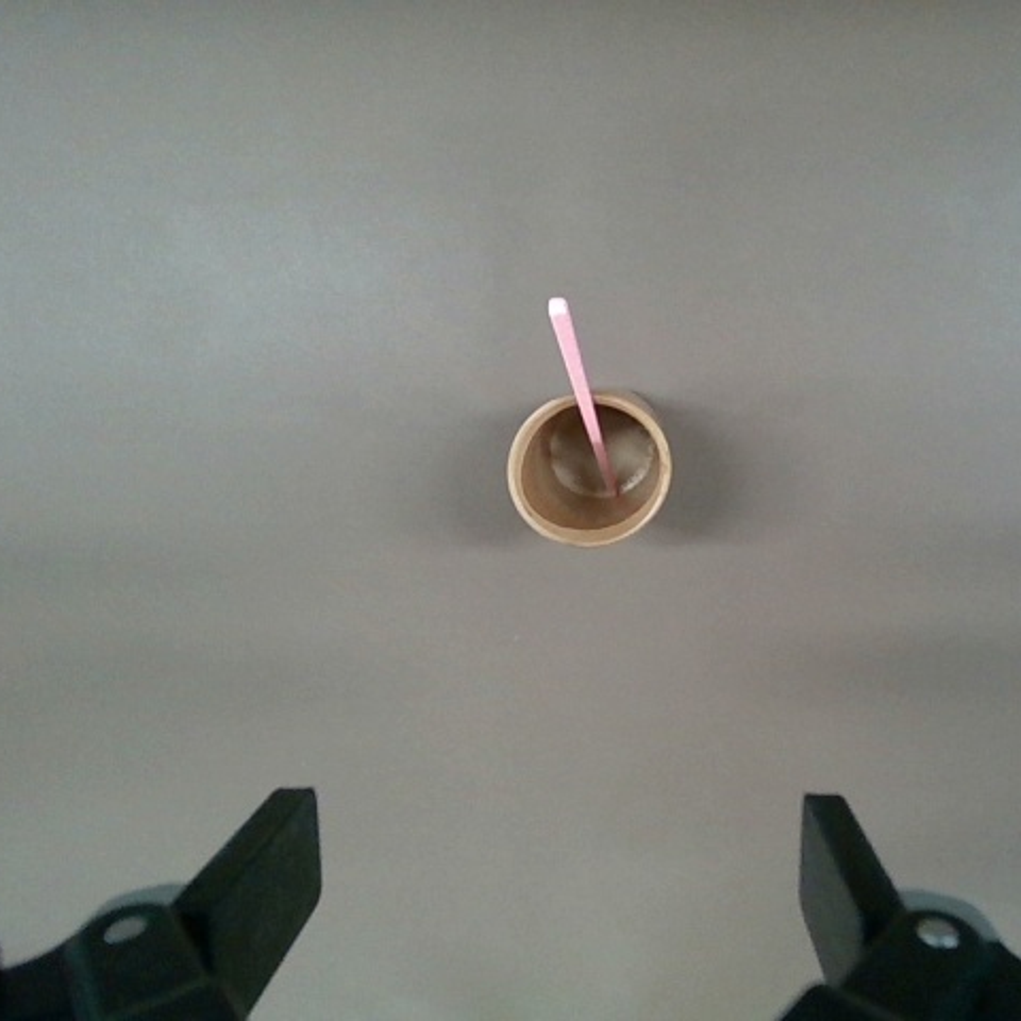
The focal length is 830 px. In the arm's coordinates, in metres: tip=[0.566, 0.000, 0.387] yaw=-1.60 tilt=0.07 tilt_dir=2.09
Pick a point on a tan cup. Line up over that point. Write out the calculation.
Tan cup: at (554, 505)
Where the gripper would land: (634, 515)
Error right in the image ≈ -0.042 m
Error up in the image ≈ 0.020 m
Image right, in the arm's axes = (cos(yaw), sin(yaw)) = (cos(-1.60), sin(-1.60)) = (-0.029, -1.000)
Image up, in the arm's axes = (-sin(yaw), cos(yaw)) = (1.000, -0.029)
Move = error right · image right + error up · image up = -0.042 · (-0.029, -1.000) + 0.020 · (1.000, -0.029) = (0.021, 0.041) m
Target = tip + move = (0.566, 0.000) + (0.021, 0.041) = (0.587, 0.041) m
Distance to move = √(0.021² + 0.041²) = 0.046 m
Already lined up (within 0.02 m)? 0.046 ≥ 0.02, so no
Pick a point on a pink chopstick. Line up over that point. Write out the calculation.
Pink chopstick: at (562, 324)
Where the gripper would land: (634, 515)
Error right in the image ≈ -0.021 m
Error up in the image ≈ 0.110 m
Image right, in the arm's axes = (cos(yaw), sin(yaw)) = (cos(-1.60), sin(-1.60)) = (-0.029, -1.000)
Image up, in the arm's axes = (-sin(yaw), cos(yaw)) = (1.000, -0.029)
Move = error right · image right + error up · image up = -0.021 · (-0.029, -1.000) + 0.110 · (1.000, -0.029) = (0.111, 0.018) m
Target = tip + move = (0.566, 0.000) + (0.111, 0.018) = (0.677, 0.018) m
Distance to move = √(0.111² + 0.018²) = 0.112 m
Already lined up (within 0.02 m)? 0.112 ≥ 0.02, so no
